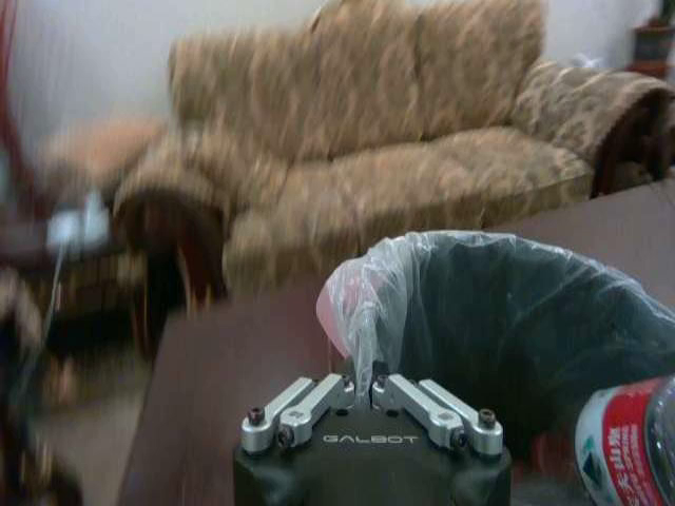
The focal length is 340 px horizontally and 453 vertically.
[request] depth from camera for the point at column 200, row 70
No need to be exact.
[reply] roughly 1.6 metres
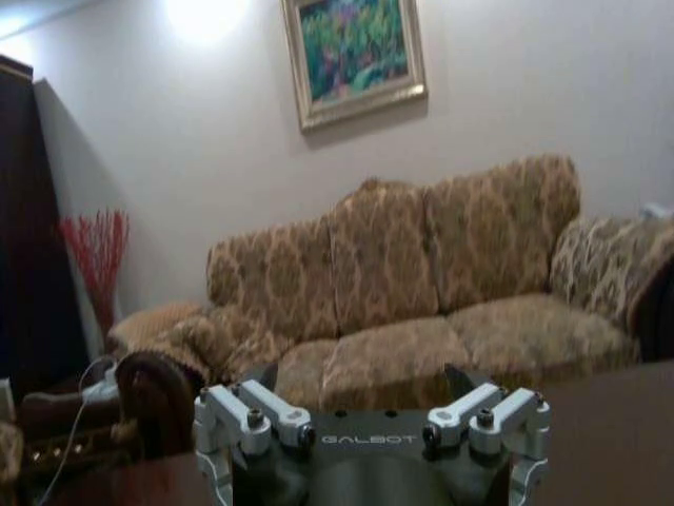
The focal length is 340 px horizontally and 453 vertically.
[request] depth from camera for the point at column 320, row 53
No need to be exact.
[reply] roughly 2.1 metres
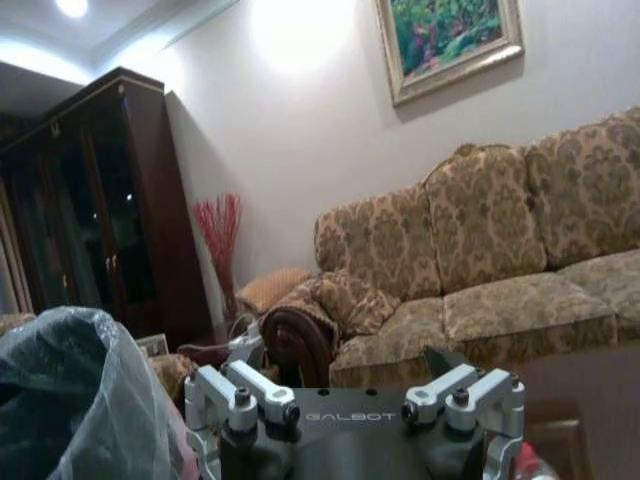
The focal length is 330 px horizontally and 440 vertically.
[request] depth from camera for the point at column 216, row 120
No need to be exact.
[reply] roughly 2.6 metres
